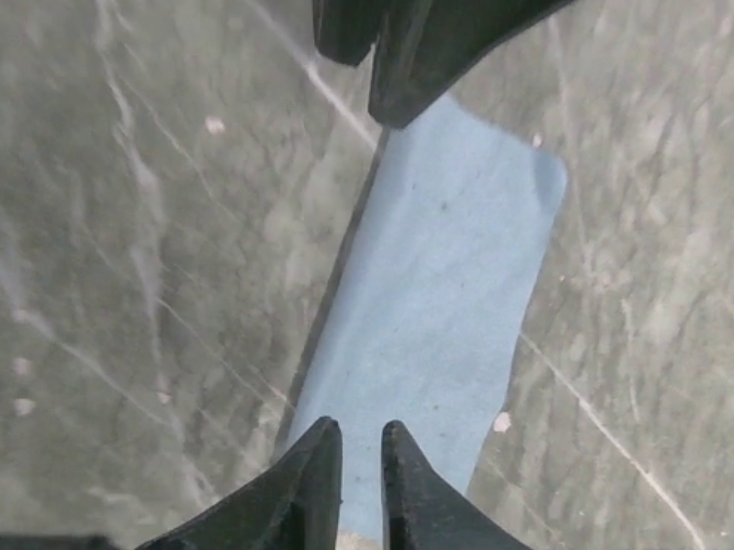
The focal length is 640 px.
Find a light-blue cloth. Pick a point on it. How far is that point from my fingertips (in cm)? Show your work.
Where the fingertips would meet: at (359, 429), depth ≈ 14.9 cm
Light-blue cloth: at (450, 242), depth ≈ 20.9 cm
Ahead = object depth - fingertip depth = 20.9 - 14.9 = 6.0 cm
Right of the fingertips ≈ 2.7 cm
Down from the fingertips ≈ -5.4 cm
Straight-line distance = √(ahead² + right² + down²) = √(6.0² + 2.7² + (-5.4)²) = 8.5 cm
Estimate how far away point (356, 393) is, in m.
0.199
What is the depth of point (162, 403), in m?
0.182
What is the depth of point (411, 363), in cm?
20.5
